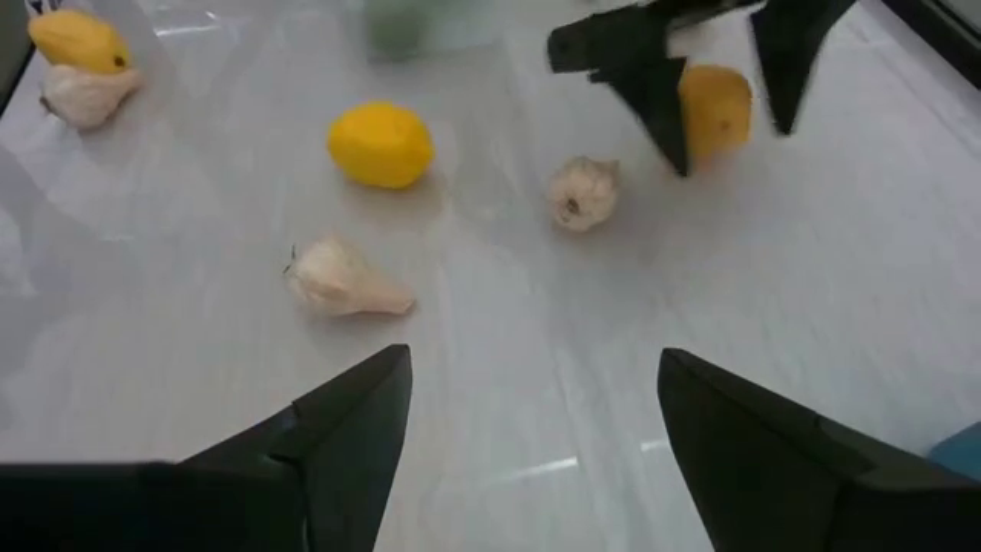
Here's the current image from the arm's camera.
Query: In this picture, how far from the camera is the garlic bulb at <83, 94>? Tell me briefly.
Result: Around 33.8 cm.
Query: In this picture, how far from the camera is the lemon at <379, 144>? Tell me briefly.
Result: Around 29.3 cm.
Query: I'm wondering whether the lemon at <379, 144> is less wide than 10 cm. Yes or no?
Result: yes
